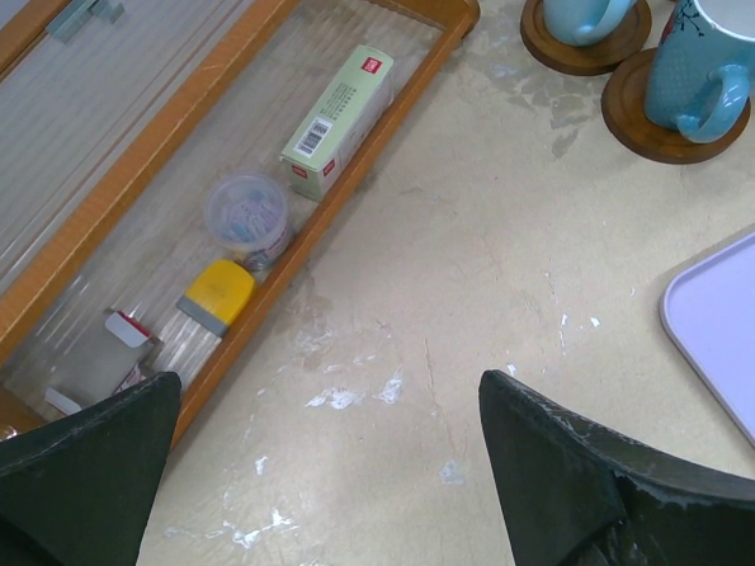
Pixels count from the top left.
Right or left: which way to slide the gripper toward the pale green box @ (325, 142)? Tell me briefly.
Going by the photo, left.
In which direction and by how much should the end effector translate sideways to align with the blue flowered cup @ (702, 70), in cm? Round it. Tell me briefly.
Something like 24 cm right.
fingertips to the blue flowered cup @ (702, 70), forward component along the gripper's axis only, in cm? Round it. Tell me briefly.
Still 25 cm.
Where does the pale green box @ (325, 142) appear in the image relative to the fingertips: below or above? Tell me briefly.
In the image, the pale green box @ (325, 142) is above the fingertips.
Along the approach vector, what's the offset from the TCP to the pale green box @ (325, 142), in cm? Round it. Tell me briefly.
25 cm or so.
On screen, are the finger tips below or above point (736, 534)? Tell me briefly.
In the photo, the finger tips are above point (736, 534).
